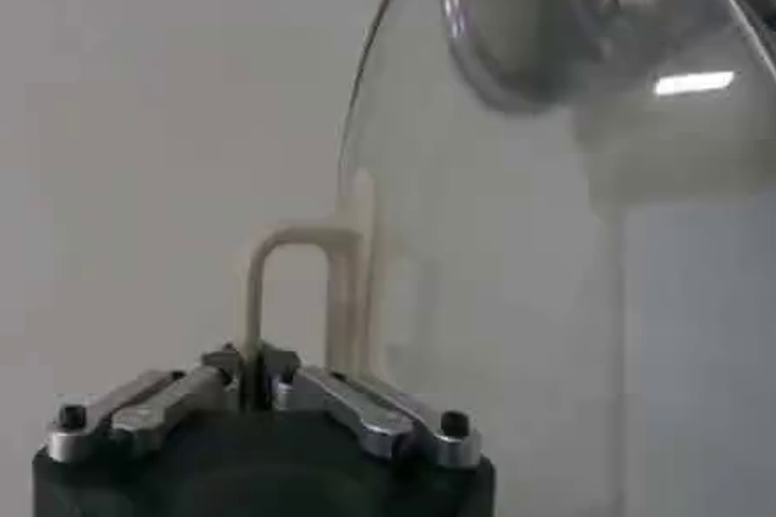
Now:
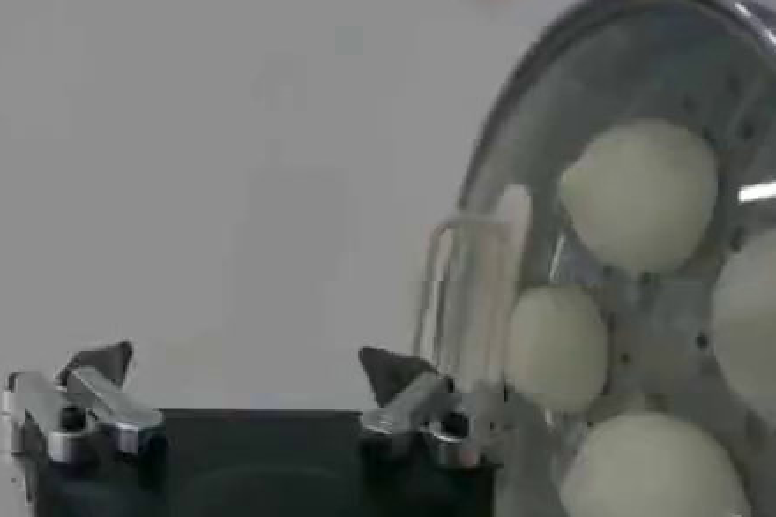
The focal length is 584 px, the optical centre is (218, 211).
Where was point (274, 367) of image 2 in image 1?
[271, 81]
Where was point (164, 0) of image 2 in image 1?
out of view
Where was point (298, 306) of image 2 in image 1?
[283, 7]
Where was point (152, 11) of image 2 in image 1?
out of view
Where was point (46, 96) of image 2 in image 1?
out of view
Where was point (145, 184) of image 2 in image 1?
out of view
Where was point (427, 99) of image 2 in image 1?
out of view
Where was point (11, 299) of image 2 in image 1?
out of view
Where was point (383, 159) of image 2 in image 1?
out of view
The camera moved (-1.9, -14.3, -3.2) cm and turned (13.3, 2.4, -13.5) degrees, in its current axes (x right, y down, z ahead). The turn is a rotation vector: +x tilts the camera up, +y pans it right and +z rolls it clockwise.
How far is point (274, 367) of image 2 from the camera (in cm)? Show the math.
In image 1: (271, 81)
Lens distortion: small
Without the rotation = (271, 81) rotated by (-13.3, -2.4, 13.5) degrees = (258, 230)
Disparity in y = 230 − 367 = -137 px
Pixels from centre = 230 − 211 = 19 px
Depth = (focal length × move down − pixels from centre × move ahead) ÷ disparity = (584 × (-14.3) − 19 × (-3.2)) ÷ (-137) = (-8351.2 − (-60.8)) ÷ (-137) = -8290.4 ÷ (-137) = 60.5 cm
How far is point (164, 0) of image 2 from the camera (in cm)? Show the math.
In image 1: out of view, so can't triangulate
Depth by eye ≈ 64.6 cm
